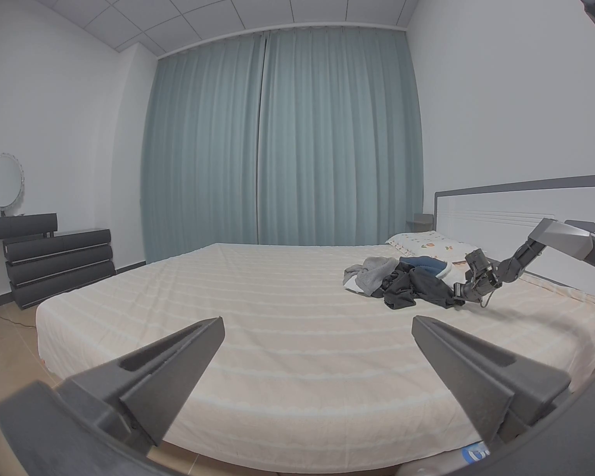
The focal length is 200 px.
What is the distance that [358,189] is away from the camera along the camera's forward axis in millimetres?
1864

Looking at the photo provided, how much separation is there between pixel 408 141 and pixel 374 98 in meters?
0.576

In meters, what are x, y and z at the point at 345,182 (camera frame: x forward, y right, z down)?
(1.868, 0.466, -0.533)

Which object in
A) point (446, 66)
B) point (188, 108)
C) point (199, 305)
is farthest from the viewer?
point (188, 108)

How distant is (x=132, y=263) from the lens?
219.9cm

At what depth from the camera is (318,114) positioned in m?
1.798

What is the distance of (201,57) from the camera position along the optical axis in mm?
1852

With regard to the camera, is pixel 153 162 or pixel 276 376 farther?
pixel 153 162

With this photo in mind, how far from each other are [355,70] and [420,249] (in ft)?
6.440

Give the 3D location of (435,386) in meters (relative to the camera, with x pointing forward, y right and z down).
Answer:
(0.273, 0.246, 0.281)

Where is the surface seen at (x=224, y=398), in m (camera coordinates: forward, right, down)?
(0.299, -0.134, 0.287)

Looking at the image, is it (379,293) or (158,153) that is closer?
(379,293)

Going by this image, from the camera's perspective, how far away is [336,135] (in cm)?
180.9

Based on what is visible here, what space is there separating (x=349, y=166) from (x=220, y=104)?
5.215ft

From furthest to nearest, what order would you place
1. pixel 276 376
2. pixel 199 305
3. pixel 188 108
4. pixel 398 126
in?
pixel 188 108, pixel 398 126, pixel 199 305, pixel 276 376

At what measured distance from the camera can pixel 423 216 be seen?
1716 millimetres

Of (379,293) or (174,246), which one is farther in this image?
(174,246)

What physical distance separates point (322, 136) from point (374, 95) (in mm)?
736

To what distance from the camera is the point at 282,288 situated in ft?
2.626

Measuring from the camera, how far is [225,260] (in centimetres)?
121.1

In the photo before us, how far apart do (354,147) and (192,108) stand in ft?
6.358

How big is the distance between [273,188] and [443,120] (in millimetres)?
1689

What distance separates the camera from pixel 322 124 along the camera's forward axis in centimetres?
180.9
